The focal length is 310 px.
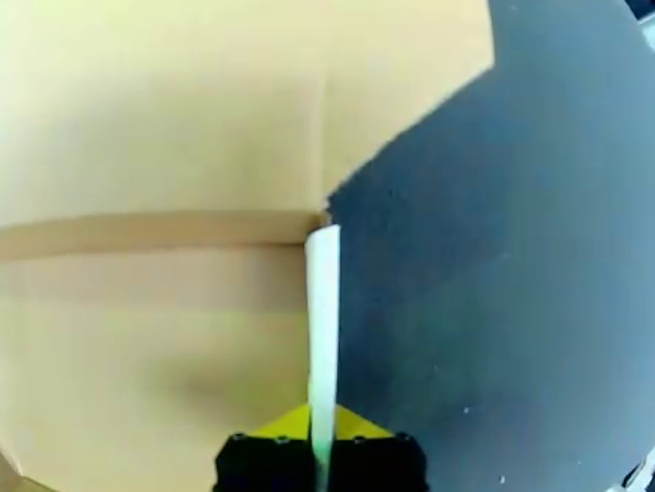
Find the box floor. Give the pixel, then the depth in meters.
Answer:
(132, 336), 0.094 meters

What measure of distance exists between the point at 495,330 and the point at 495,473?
84 millimetres

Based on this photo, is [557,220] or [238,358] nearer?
[238,358]

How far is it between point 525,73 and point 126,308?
0.213 m

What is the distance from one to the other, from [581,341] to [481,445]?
7.9cm

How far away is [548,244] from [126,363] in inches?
7.33

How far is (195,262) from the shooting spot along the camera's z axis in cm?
9.9

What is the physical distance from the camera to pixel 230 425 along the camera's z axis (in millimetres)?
98

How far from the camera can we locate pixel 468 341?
0.111 metres

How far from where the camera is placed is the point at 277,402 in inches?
3.92

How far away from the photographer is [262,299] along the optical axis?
0.333ft

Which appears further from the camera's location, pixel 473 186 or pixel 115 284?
pixel 473 186

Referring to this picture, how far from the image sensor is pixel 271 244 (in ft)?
0.331

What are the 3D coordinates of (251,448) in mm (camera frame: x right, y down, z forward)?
(-19, 49, 63)

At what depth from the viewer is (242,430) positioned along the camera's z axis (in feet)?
0.322

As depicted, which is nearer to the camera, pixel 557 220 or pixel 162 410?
pixel 162 410

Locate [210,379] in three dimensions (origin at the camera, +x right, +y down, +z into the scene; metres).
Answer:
(-0.041, 0.046, 0.097)

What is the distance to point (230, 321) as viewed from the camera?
0.329 feet
